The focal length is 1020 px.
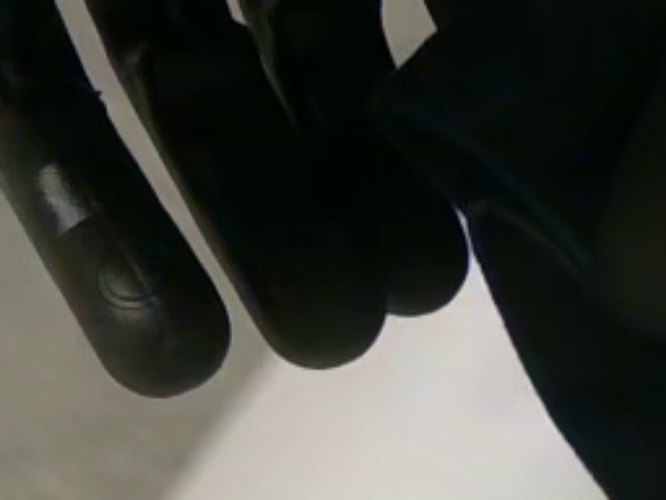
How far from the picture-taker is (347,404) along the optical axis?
53.5 cm

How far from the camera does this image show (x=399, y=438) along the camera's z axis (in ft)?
1.534

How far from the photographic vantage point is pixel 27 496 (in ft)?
2.078

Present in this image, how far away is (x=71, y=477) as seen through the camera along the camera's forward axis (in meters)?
0.640

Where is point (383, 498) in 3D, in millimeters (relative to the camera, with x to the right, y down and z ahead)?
(23, 110, 444)

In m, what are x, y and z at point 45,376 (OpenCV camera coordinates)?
(-0.173, 0.078, 0.633)

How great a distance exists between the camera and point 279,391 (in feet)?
2.052

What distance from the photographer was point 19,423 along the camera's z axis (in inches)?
24.77

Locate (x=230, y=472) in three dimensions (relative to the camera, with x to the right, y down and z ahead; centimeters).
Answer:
(-6.0, 13.3, 60.3)

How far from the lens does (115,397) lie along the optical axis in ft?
2.121

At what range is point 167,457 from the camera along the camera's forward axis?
65.9cm

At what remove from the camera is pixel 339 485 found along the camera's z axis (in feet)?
1.590
